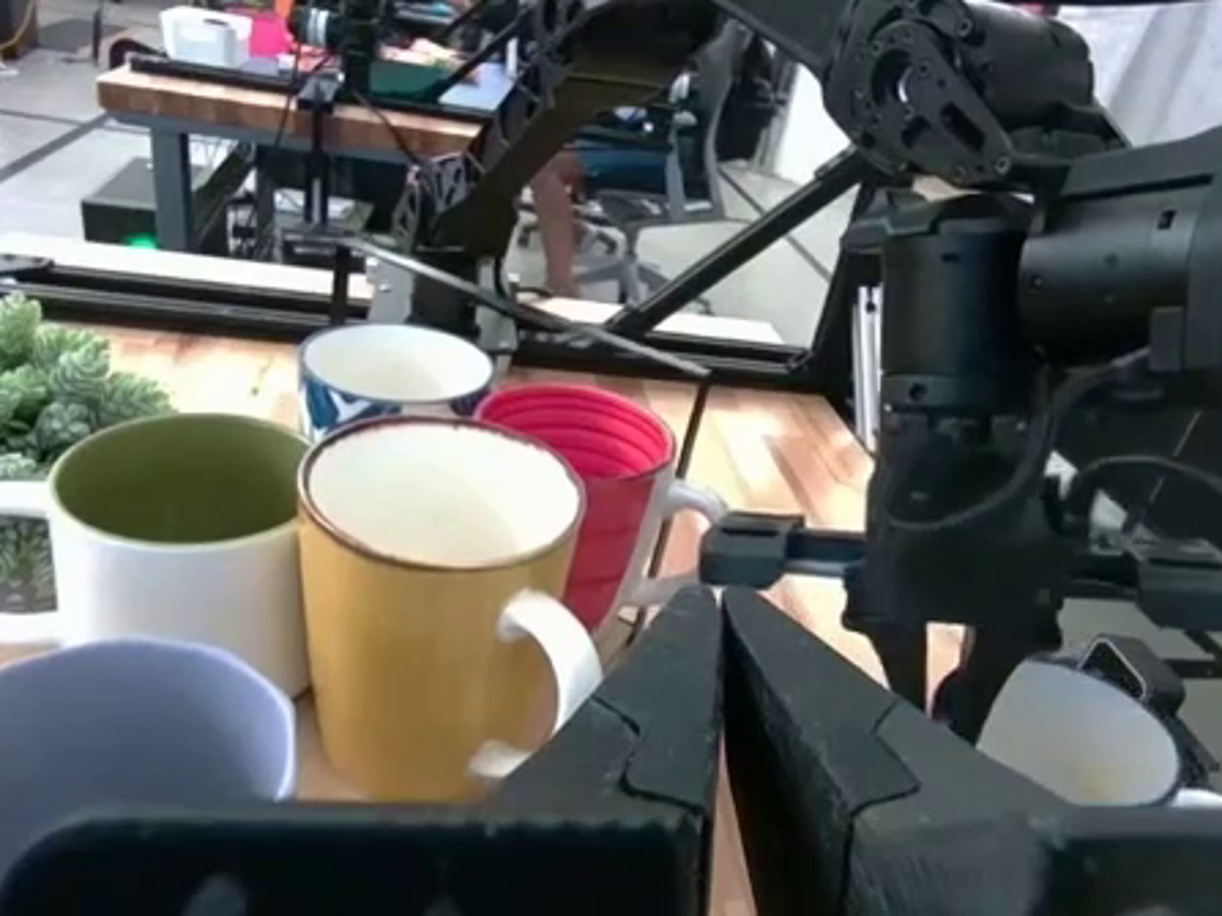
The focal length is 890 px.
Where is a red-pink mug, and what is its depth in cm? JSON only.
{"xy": [613, 438], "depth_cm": 39.1}
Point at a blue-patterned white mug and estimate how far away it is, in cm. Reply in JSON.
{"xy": [381, 370], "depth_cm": 39.1}
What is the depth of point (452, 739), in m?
0.30
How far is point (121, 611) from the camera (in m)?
0.30
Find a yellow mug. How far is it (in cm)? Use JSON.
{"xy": [441, 499], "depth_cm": 31.2}
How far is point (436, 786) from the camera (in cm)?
31.7
